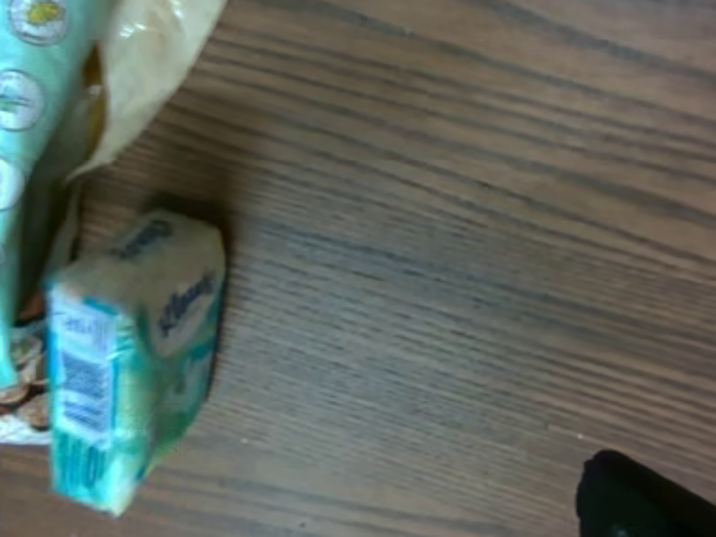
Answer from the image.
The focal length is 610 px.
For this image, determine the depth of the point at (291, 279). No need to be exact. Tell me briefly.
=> In camera coordinates, the point at (291, 279) has a depth of 7 inches.
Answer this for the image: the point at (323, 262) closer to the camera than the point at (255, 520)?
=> Yes.
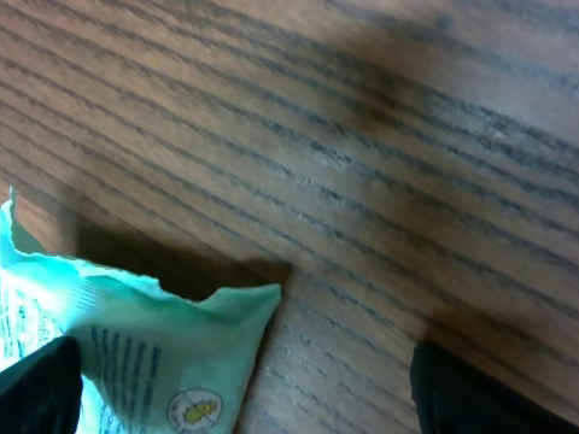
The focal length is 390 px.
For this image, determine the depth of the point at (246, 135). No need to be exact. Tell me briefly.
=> In camera coordinates, the point at (246, 135) has a depth of 4 inches.
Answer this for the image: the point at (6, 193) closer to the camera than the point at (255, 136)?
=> No.
